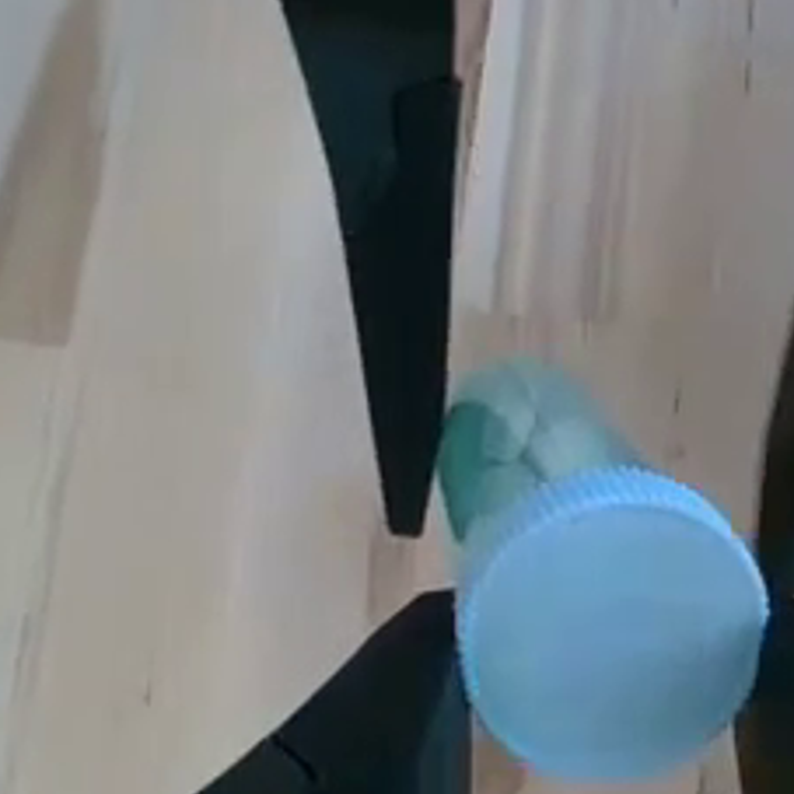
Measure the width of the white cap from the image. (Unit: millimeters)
It's about 25 millimeters across.
